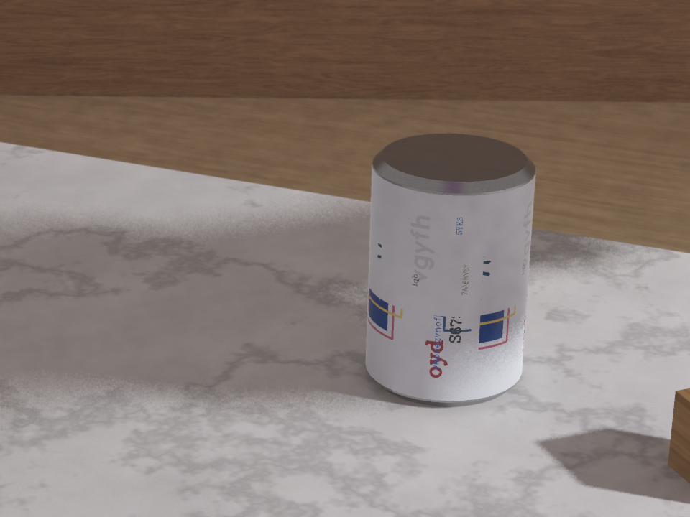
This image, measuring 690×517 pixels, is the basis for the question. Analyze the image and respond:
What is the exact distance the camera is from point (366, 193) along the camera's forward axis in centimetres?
370.4

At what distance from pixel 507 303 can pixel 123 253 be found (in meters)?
0.260

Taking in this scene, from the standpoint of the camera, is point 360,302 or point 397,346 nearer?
point 397,346

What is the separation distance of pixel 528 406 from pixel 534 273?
15.9cm

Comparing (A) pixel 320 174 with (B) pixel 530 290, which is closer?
(B) pixel 530 290

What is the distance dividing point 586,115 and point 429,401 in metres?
3.393

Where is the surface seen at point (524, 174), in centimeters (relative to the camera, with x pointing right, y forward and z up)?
(8.0, 84.0, 3.8)

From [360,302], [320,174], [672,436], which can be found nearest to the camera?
[672,436]

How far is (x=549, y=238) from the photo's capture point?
1063 millimetres

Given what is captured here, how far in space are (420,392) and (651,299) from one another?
0.182m

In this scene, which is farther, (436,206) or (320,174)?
(320,174)

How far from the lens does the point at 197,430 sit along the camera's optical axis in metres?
0.838

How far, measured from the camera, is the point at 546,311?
0.968 metres

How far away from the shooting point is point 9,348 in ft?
2.989

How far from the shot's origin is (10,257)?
1.017m

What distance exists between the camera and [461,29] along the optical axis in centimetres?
421.6

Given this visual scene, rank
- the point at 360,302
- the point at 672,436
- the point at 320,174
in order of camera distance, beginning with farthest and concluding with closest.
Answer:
the point at 320,174 > the point at 360,302 > the point at 672,436

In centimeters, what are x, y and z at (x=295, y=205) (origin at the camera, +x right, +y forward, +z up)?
(-2.9, 110.1, 3.1)

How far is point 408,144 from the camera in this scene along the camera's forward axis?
34.18 inches

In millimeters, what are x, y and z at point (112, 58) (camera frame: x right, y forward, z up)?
(-518, 4205, 446)

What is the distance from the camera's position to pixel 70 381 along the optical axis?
0.880 meters

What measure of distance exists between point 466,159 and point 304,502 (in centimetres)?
17.7

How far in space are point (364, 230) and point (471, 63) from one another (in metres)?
3.220
